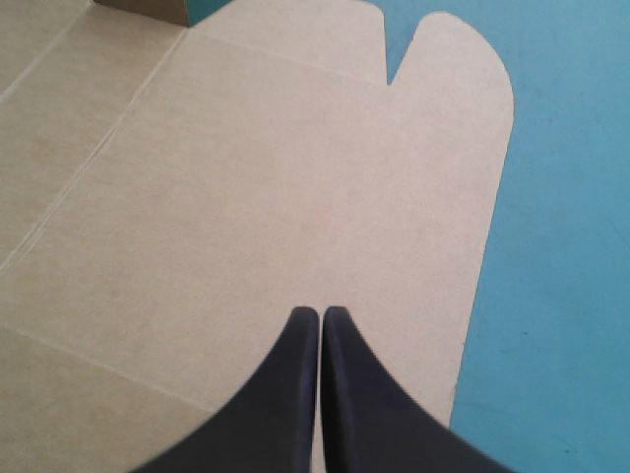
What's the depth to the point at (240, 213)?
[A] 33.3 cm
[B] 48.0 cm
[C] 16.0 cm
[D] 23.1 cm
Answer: A
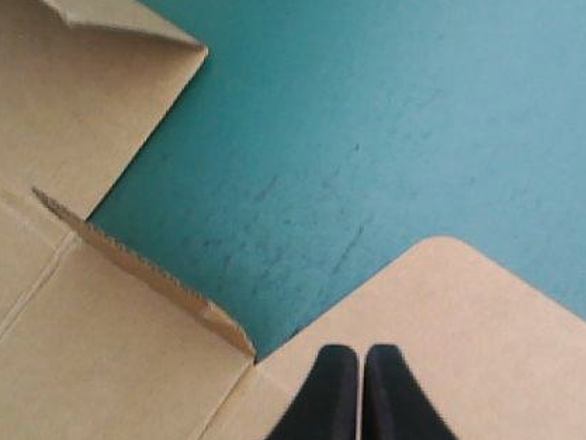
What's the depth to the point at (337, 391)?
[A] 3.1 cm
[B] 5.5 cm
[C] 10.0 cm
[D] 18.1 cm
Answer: C
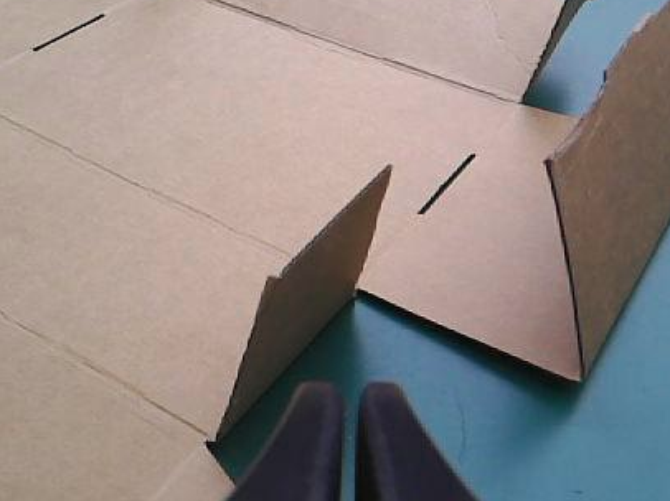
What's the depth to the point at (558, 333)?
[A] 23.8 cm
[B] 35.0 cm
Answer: B
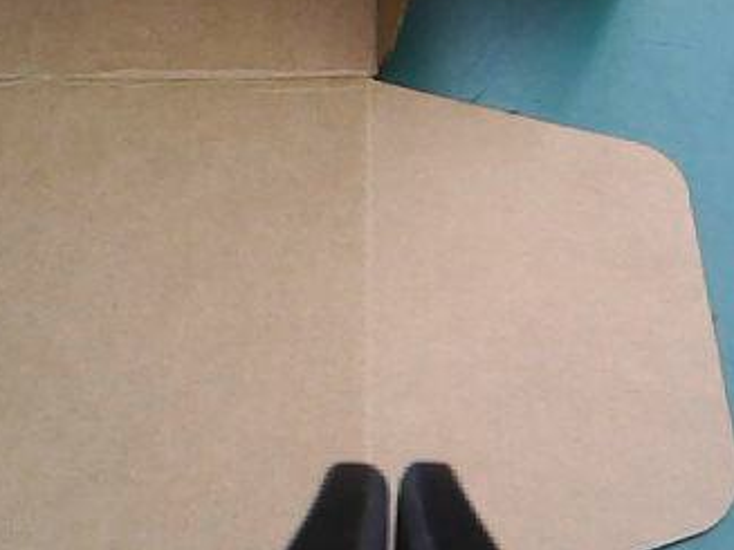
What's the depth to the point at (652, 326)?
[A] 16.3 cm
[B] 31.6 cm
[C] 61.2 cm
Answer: B
